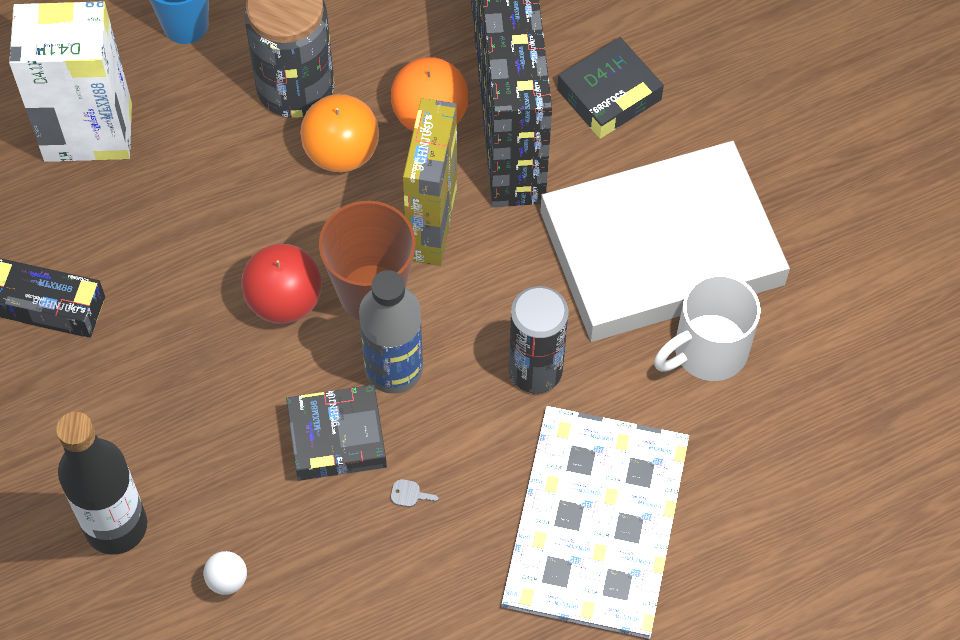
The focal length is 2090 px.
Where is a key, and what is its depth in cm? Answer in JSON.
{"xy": [409, 494], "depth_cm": 197.8}
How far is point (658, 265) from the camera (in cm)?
205.0
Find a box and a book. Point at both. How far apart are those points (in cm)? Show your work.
Box: at (660, 237), depth ≈ 206.4 cm
Book: at (596, 522), depth ≈ 195.9 cm
Gap in the image plane ≈ 28.0 cm
Depth gap = 206.4 − 195.9 = 10.5 cm
Total distance = √(gap in the image plane² + depth gap²) = √(28.0² + 10.5²) = 29.9 cm
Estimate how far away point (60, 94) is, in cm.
202.7
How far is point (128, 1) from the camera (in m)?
2.23
